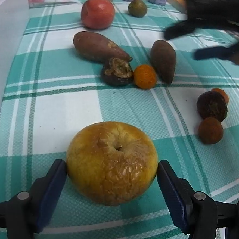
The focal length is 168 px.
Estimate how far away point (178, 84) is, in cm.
22.9
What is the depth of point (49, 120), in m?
0.174
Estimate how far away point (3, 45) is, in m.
0.184
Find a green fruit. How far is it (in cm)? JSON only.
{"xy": [137, 8], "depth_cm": 34.0}
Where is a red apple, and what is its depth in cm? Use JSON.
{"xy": [98, 13], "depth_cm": 26.1}
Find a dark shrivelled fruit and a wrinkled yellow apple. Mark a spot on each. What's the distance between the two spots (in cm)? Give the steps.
Dark shrivelled fruit: at (117, 71), depth: about 19.9 cm
Wrinkled yellow apple: at (112, 165), depth: about 9.8 cm
Offset across the image: about 8.6 cm
Depth offset = 19.9 - 9.8 = 10.1 cm
Total distance = sqrt(offset across the image^2 + depth offset^2) = sqrt(8.6^2 + 10.1^2) = 13.3 cm
